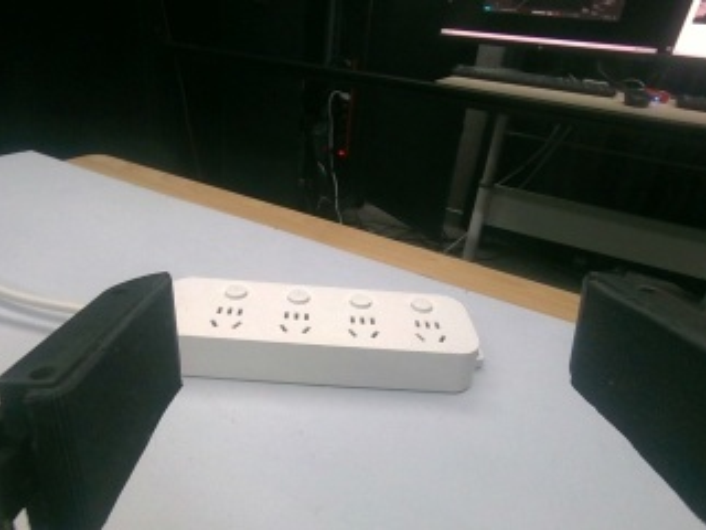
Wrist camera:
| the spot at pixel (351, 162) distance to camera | 228.8 centimeters |
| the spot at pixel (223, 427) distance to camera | 25.5 centimeters |
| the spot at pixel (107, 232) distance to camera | 44.2 centimeters |
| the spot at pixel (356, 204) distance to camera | 236.0 centimeters |
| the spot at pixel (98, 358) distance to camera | 6.3 centimeters |
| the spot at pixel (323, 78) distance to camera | 122.2 centimeters |
